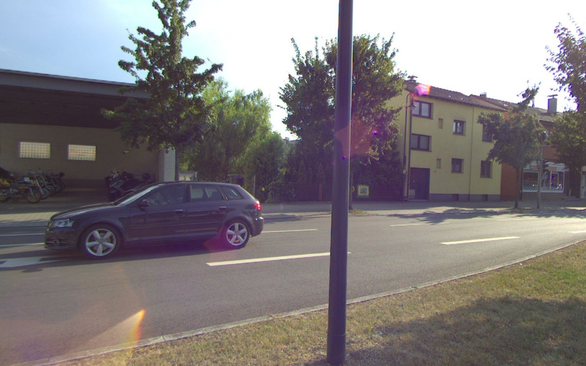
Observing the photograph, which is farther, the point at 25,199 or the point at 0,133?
the point at 0,133

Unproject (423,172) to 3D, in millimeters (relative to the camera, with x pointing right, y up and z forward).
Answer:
(9259, 729, 26397)

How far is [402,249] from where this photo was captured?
797 centimetres

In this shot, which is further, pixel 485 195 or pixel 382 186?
pixel 485 195

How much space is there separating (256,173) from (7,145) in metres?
22.0

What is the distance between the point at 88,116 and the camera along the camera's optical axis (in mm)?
26678

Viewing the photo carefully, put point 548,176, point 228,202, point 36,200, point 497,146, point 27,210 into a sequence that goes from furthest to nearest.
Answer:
point 548,176, point 497,146, point 36,200, point 27,210, point 228,202

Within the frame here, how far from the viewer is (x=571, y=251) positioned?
741cm

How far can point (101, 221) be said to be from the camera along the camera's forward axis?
7255 millimetres

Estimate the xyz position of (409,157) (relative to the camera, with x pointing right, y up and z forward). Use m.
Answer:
(7.90, 1.70, 25.34)

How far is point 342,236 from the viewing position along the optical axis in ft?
32.4

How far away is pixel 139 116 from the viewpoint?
1381 cm

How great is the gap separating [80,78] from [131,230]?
12.0m

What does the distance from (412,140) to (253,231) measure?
19.9 meters

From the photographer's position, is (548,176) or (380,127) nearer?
(380,127)

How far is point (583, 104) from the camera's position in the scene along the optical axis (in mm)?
6937

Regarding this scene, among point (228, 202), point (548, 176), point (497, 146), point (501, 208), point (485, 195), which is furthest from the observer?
point (548, 176)

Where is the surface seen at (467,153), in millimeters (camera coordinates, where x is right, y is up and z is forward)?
(13383, 2197, 28355)

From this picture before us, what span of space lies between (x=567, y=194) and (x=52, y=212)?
4130cm

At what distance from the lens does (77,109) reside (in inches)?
900

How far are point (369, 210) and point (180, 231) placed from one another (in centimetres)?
1139

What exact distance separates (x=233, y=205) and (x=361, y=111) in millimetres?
12703

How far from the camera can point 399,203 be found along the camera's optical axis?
21.6 meters
